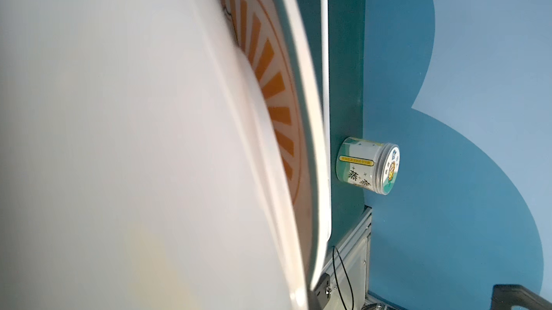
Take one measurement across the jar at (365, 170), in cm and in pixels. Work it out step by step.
Physical size ≈ 7.7 cm
Edge pixels: (363, 187), (371, 141)
Size in the image = √((371 − 363)² + (187 − 141)²) = 47 px
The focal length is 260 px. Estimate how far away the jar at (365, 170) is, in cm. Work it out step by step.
Distance = focal length × physical size / size in the image = 260 × 7.7 / 47 = 42.6 cm
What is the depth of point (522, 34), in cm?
38.3
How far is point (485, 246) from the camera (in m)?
0.526
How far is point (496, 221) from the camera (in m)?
0.497
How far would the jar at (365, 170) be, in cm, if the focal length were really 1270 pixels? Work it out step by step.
Distance = focal length × physical size / size in the image = 1270 × 7.7 / 47 = 208.1 cm
